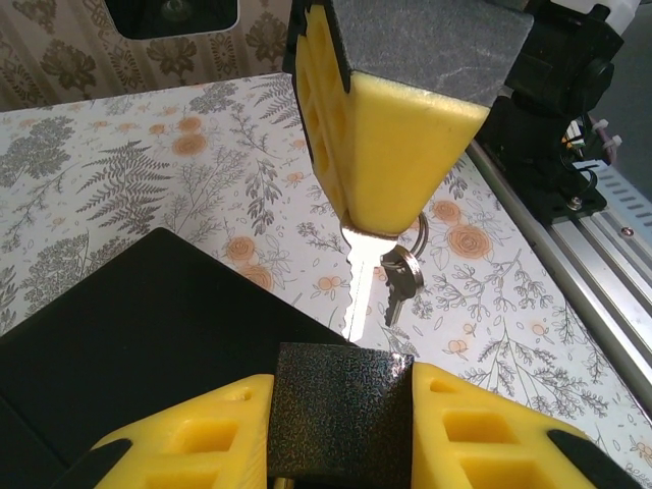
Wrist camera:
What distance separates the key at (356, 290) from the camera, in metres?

Approximately 0.099 metres.

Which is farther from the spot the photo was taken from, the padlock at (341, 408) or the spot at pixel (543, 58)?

The spot at pixel (543, 58).

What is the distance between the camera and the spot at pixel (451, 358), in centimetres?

Approximately 29.8 centimetres.

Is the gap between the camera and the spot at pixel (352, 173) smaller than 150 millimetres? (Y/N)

Y.

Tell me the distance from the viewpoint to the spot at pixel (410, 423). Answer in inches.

Approximately 3.1 inches.

